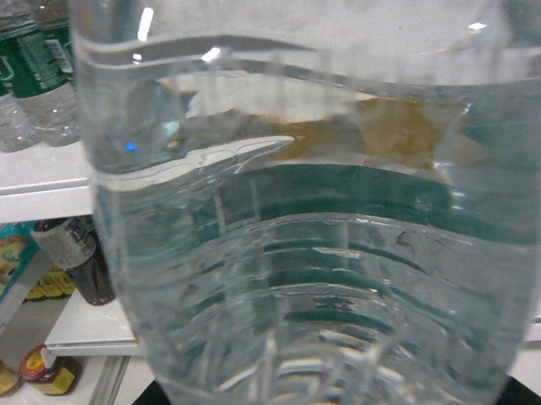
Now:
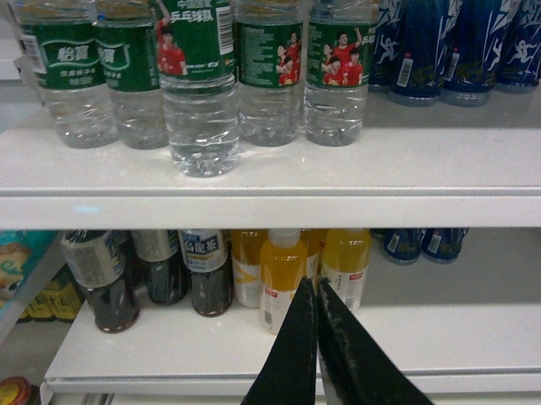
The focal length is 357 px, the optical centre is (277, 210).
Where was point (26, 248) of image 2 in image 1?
[24, 238]
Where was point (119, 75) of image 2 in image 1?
[10, 85]
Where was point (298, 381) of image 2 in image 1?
on the gripper
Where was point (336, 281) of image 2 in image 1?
hidden
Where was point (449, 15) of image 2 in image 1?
out of view
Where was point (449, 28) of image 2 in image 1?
out of view
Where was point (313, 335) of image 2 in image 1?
on the gripper
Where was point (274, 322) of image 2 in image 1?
hidden
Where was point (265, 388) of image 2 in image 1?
on the gripper
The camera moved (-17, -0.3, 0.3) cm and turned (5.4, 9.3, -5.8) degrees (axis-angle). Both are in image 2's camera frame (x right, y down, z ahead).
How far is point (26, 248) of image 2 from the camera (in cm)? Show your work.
Same point in image 1: (24, 238)
Lens distortion: small
With the camera's turn undone = (24, 238) rotated by (-5.4, -9.3, 5.8) degrees = (-82, 246)
Shift in x = -82 - 26 = -108 px
Pixels from centre = -82 - 277 = -359 px
Depth = (focal length × move right - pixels from centre × move ahead) / shift = (357 × (-17) - (-359) × 0.3) / (-108) = (-6069 - (-107.7)) / (-108) = -5961.3 / (-108) = 55.2 cm
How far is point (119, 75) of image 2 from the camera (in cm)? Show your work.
Same point in image 1: (10, 85)
Lens distortion: small
With the camera's turn undone = (10, 85) rotated by (-5.4, -9.3, 5.8) degrees = (-67, 74)
Shift in x = -67 - 119 = -186 px
Pixels from centre = -67 - 277 = -344 px
Depth = (focal length × move right - pixels from centre × move ahead) / shift = (357 × (-17) - (-344) × 0.3) / (-186) = (-6069 - (-103.2)) / (-186) = -5965.8 / (-186) = 32.1 cm
